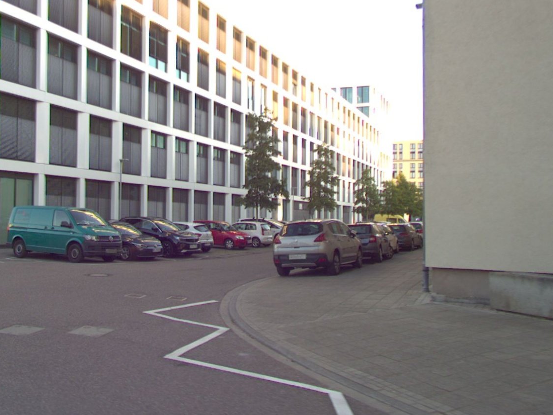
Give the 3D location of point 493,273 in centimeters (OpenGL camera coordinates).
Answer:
(375, -112, -938)

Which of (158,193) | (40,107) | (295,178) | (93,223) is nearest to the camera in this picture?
(93,223)

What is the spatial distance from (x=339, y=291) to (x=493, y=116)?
4342 mm

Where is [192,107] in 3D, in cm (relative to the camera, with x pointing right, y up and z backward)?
(-599, 690, -3443)

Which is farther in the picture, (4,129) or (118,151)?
(118,151)

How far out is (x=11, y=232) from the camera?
17.5 meters

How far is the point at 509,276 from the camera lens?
836 cm

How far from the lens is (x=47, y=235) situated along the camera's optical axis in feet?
54.3

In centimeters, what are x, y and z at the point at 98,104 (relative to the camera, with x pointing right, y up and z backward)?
(-981, 555, -2606)

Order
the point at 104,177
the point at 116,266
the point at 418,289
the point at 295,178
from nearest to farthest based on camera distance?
the point at 418,289 < the point at 116,266 < the point at 104,177 < the point at 295,178

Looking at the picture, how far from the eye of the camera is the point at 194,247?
20931 millimetres

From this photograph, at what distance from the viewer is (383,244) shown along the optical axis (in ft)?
62.2

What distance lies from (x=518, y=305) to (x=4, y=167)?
779 inches

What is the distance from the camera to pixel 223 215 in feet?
128

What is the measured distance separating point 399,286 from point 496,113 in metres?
3.90

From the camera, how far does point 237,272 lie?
51.3ft

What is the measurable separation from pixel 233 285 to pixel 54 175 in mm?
14534

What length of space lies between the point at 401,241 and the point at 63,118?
18.2 m

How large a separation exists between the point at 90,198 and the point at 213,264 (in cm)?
1100

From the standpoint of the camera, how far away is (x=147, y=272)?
43.5 ft

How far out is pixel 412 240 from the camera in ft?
86.3

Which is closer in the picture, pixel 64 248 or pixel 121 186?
pixel 64 248

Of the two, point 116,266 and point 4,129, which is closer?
point 116,266
